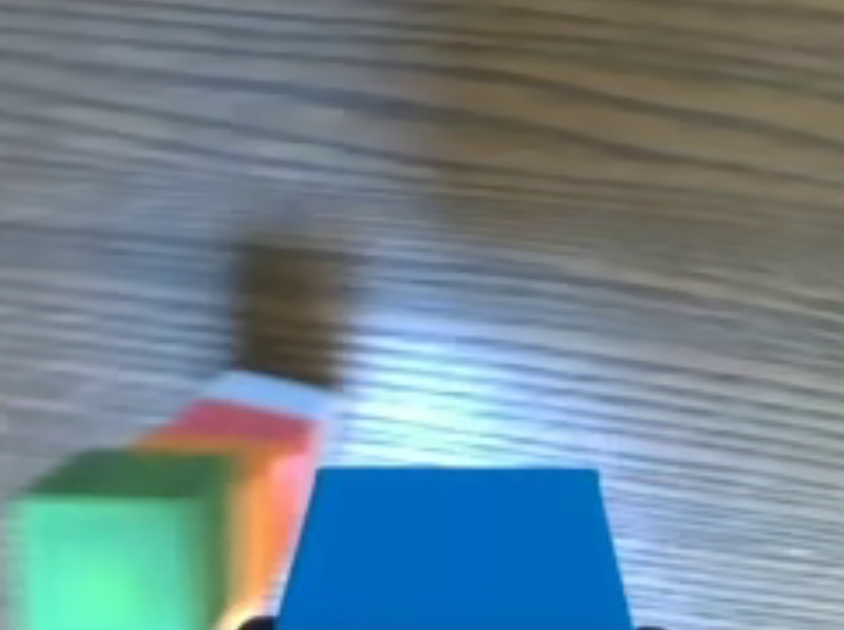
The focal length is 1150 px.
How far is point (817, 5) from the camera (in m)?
0.233
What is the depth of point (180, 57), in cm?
24.0
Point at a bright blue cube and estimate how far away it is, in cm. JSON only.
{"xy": [450, 624], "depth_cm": 8.8}
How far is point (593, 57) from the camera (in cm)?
23.6
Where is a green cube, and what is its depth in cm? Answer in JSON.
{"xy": [124, 516], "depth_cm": 17.0}
